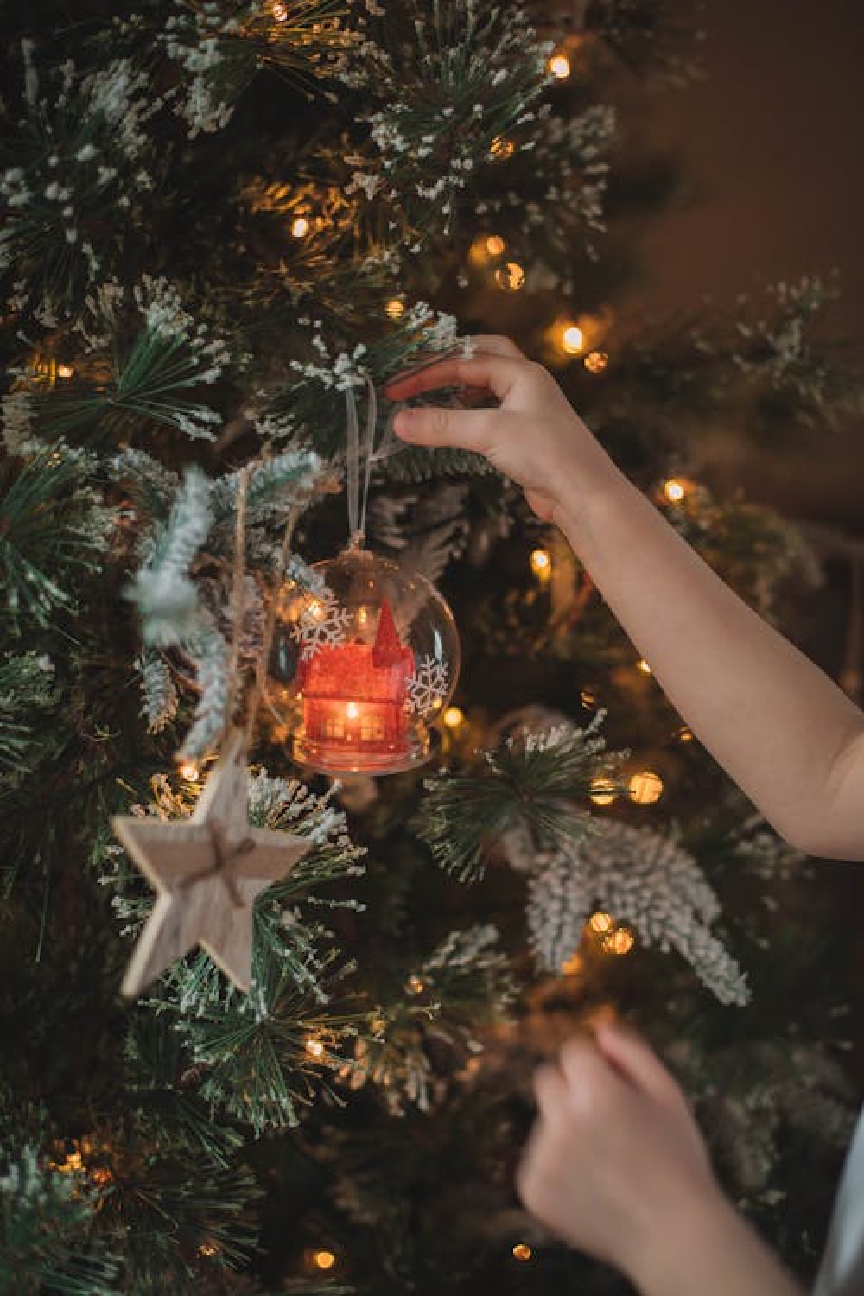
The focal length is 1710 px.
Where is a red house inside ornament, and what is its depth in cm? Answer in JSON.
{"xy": [356, 700], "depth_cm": 68.5}
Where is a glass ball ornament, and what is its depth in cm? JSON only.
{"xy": [363, 666], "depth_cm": 68.5}
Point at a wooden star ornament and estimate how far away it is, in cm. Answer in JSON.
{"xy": [204, 876], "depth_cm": 59.9}
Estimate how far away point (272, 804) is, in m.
0.671
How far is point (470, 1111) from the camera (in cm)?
93.5
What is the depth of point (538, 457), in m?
0.705
